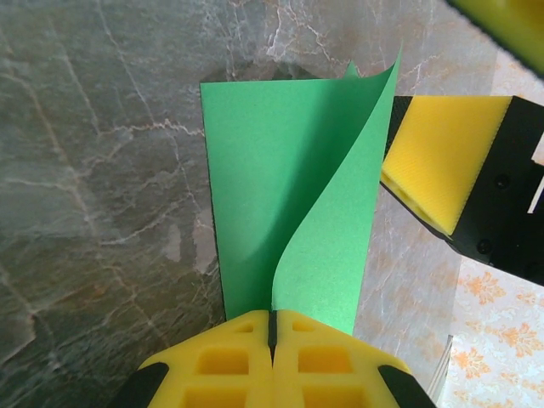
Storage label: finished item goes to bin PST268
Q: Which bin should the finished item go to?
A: Bin PST268
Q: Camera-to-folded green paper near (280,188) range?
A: 9.7 cm
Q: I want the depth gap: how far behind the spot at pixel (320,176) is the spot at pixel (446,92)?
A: 15.0 cm
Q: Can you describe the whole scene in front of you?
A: A green sheet of paper with one side curled over lies on a grey, veined, marble-like surface. Yellow gripper fingers reach in from the bottom, and another yellow and black device is at the right. A pale surface with an orange floral pattern shows along the right edge.
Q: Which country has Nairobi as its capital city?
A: Kenya
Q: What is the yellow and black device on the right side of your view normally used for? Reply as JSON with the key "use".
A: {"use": "gripping and holding objects"}
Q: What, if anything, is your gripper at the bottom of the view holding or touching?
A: It is at the edge of a green sheet of paper.
